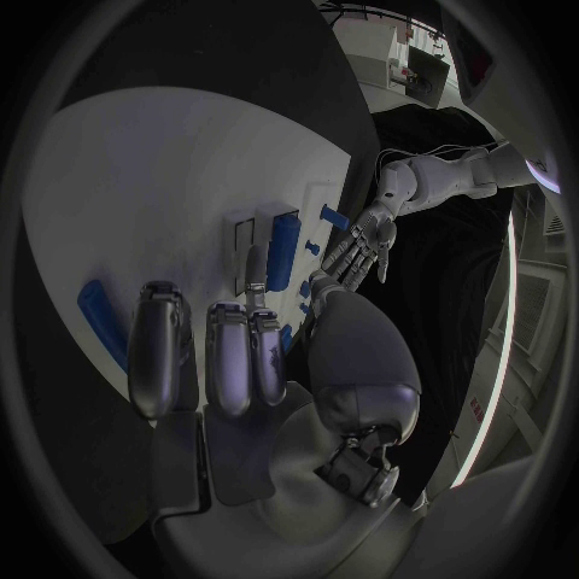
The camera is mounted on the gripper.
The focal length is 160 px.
point column 211, row 297 depth from viewpoint - 5.1 inches
estimated depth of point column 309, row 246 - 9.4 inches
range to point column 310, row 200 - 8.0 inches
nearer item, point column 276, row 265 vs point column 232, row 150 - point column 232, row 150
distance from point column 269, row 224 to point column 211, row 297 - 2.7 inches
